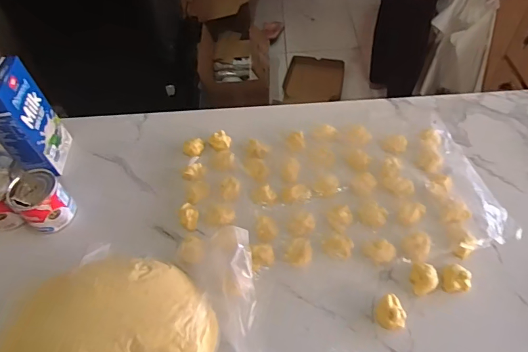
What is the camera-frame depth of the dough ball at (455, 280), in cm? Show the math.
Edge pixels: (440, 278), (471, 278)
Real span across the line of sight ≈ 4.3 cm
Apparent span = 471 - 440 = 31 px
Focal length ≈ 400 px
Distance from the camera = focal length × real span / apparent span = 400 × 4.3 / 31 = 55.5 cm
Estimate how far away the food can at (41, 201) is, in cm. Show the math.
Edge pixels: (17, 175), (67, 226)
Real span across the line of sight ≈ 11.6 cm
Apparent span = √((67 - 17)² + (226 - 175)²) = 71 px
Distance from the camera = focal length × real span / apparent span = 400 × 11.6 / 71 = 65.4 cm
